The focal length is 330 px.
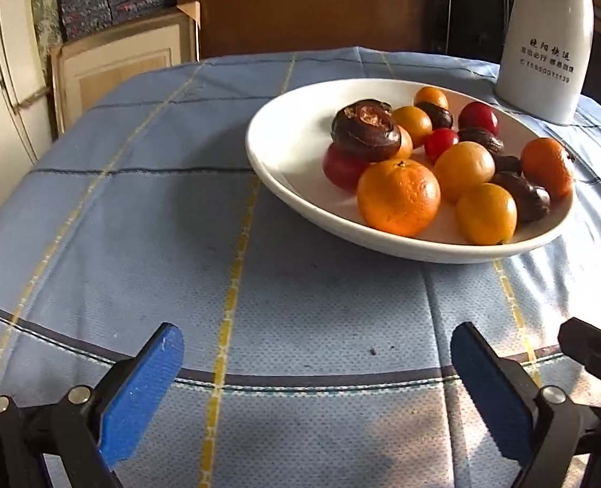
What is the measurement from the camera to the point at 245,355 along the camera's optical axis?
148mm

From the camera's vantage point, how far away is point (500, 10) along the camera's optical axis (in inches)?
29.71

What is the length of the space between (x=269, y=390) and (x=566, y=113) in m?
0.510

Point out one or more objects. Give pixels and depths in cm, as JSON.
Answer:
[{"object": "cloth-covered table", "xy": [162, 225], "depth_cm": 21.3}, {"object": "white oval plate", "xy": [289, 135], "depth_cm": 26.1}, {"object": "white thermos jug", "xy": [553, 28], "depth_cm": 26.1}]

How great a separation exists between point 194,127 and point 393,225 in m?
0.247

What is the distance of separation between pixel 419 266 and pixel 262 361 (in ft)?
0.334

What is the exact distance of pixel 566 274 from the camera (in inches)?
6.50

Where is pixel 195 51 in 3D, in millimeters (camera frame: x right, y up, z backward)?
(-363, 645, -930)

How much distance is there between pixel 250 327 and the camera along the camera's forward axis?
0.520 feet

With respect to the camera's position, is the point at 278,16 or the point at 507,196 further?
the point at 278,16

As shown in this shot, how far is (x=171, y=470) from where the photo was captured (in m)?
0.107

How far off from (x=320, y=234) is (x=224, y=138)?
15.8cm

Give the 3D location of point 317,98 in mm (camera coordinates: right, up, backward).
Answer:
(15, 139, -292)

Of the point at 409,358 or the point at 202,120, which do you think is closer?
the point at 409,358

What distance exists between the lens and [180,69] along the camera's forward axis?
488mm

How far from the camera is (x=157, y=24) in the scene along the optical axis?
2.829 feet

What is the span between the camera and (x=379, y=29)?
0.928 m

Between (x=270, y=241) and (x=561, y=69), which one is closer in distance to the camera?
(x=270, y=241)
